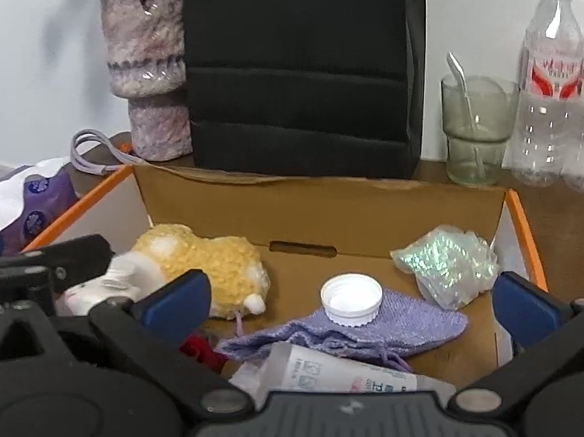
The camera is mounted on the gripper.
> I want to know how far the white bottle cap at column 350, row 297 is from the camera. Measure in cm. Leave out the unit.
28
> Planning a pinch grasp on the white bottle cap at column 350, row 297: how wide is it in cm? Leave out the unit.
4
